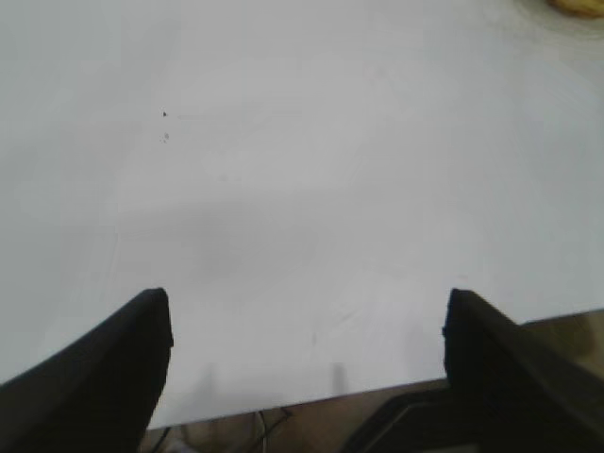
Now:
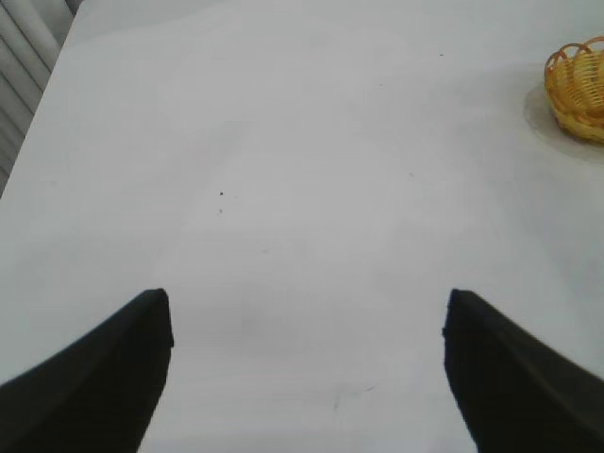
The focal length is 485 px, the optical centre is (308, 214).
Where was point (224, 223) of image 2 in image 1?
[170, 147]
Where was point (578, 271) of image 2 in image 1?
[562, 167]
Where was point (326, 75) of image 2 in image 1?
out of view
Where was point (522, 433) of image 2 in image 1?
on the gripper
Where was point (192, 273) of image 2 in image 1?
[142, 209]
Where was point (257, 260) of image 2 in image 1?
[213, 188]
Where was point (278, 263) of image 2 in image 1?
[238, 189]
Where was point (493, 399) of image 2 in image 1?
on the gripper
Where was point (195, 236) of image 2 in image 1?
[140, 166]
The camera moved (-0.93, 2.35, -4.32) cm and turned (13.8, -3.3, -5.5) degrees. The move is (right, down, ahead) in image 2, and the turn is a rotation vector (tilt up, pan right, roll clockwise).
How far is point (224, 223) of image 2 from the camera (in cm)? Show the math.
In image 1: (170, 147)
Lens distortion: small
Corrected for the turn = (170, 147) rotated by (-13.8, 3.3, 5.5) degrees = (202, 253)
Shift in y = 253 - 223 = 30 px
Pixels from centre = 253 - 214 = 39 px
Depth = (focal length * move down - pixels from centre * move ahead) / shift = (485 * 2.35 - 39 * (-4.32)) / 30 = (1139.75 - (-168.48)) / 30 = 1308.23 / 30 = 43.6 cm
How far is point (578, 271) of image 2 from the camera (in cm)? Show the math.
In image 1: (562, 167)
Lens distortion: small
Corrected for the turn = (562, 167) rotated by (-13.8, 3.3, 5.5) degrees = (600, 312)
Shift in y = 312 - 271 = 41 px
Pixels from centre = 312 - 214 = 98 px
Depth = (focal length * move down - pixels from centre * move ahead) / shift = (485 * 2.35 - 98 * (-4.32)) / 41 = (1139.75 - (-423.36)) / 41 = 1563.11 / 41 = 38.1 cm
